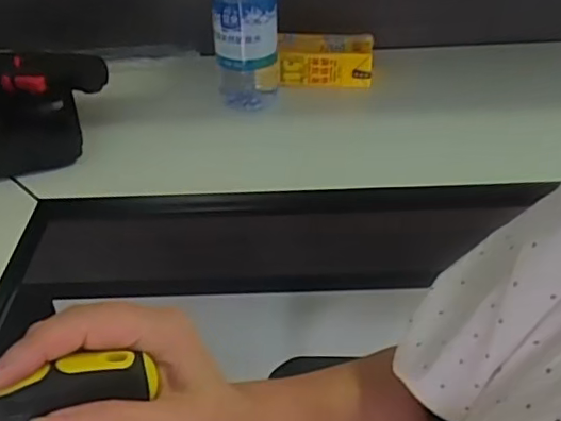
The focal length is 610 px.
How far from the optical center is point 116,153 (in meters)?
0.57

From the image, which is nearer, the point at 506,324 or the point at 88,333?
the point at 88,333

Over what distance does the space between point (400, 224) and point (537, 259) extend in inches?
11.33

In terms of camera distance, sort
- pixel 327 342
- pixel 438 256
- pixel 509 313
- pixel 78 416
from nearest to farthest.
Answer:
pixel 78 416, pixel 509 313, pixel 438 256, pixel 327 342

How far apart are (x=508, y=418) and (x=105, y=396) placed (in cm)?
17.1

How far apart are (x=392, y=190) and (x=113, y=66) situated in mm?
378

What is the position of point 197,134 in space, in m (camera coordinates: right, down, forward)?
(-0.081, -0.074, 0.593)

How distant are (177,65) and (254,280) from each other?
0.908ft

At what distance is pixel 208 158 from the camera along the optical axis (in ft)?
1.80

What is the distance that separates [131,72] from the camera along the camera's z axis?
707 millimetres

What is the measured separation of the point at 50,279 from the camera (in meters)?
0.60

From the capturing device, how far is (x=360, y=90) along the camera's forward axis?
658 mm

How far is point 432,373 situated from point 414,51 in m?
0.50

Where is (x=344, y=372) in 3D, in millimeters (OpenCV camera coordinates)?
(40, 103, 385)

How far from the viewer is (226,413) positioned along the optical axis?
268 mm

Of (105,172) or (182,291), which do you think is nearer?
(105,172)

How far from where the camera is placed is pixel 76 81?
0.58 metres

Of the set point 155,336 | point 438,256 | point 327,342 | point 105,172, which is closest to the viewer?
point 155,336

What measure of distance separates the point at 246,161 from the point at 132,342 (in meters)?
0.30

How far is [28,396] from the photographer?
0.23 meters

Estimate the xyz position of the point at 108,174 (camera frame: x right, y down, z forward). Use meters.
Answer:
(-0.151, -0.031, 0.531)

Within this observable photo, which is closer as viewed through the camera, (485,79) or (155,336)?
(155,336)

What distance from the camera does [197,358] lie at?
0.26 metres
